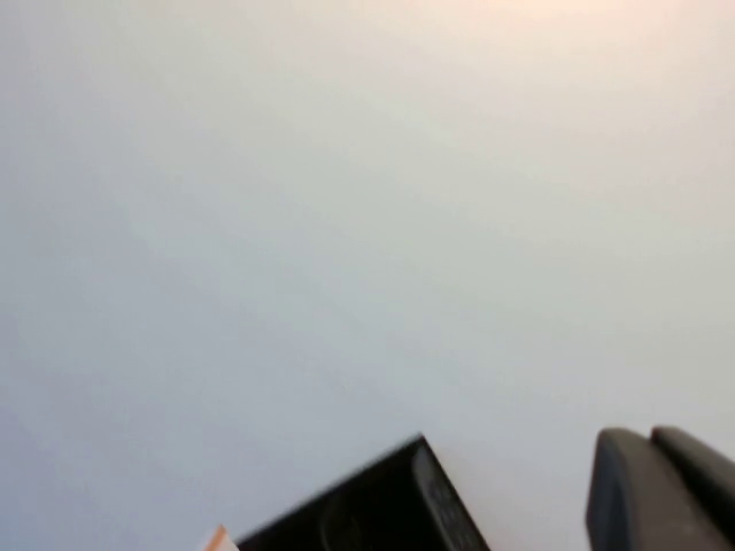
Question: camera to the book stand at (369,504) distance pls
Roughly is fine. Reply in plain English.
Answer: The depth at the book stand at (369,504) is 0.55 meters.

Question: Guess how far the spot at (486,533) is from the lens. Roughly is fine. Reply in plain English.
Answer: The camera's distance to the spot at (486,533) comes out to 0.58 meters.

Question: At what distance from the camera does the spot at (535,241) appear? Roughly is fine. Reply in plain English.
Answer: From where the picture was taken, the spot at (535,241) is about 0.58 meters away.

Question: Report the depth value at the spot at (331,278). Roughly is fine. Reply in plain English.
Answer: Measured from the camera, the spot at (331,278) is 0.60 meters away.

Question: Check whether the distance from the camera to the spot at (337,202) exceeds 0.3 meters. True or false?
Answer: true

